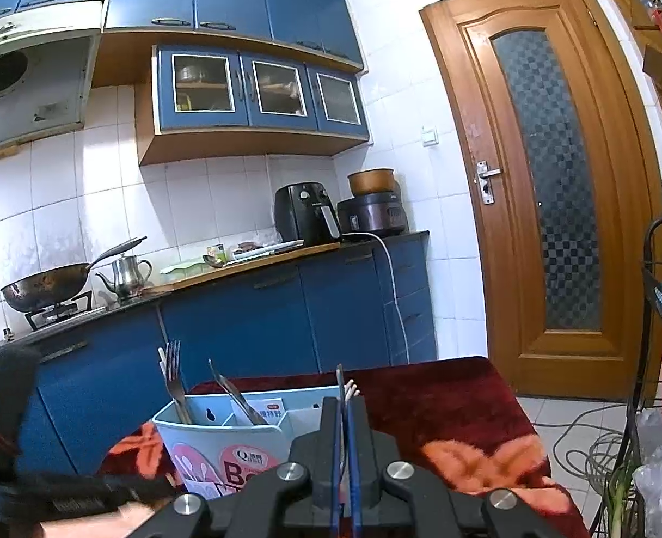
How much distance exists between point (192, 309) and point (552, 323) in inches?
52.46

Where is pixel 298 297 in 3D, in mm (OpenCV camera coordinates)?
(-106, 91, 1070)

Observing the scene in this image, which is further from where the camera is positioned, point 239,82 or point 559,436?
point 239,82

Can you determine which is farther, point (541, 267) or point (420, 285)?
point (420, 285)

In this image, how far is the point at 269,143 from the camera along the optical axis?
4.717 feet

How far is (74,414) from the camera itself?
57.2cm

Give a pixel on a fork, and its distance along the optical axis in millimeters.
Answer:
[173,372], 312 millimeters

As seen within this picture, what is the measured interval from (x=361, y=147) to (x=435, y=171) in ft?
1.551

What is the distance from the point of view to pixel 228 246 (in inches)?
56.85

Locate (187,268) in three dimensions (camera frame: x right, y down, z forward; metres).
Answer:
(-0.540, -0.016, 1.183)

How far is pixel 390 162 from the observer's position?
1.656 meters

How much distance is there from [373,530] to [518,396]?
1562mm

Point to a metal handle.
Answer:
(233, 393)

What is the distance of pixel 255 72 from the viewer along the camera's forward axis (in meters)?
1.219

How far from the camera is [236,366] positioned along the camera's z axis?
2.956ft

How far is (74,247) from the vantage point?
3.253ft

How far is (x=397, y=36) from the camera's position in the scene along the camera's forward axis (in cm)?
142.3

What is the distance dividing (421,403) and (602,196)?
3.805 ft
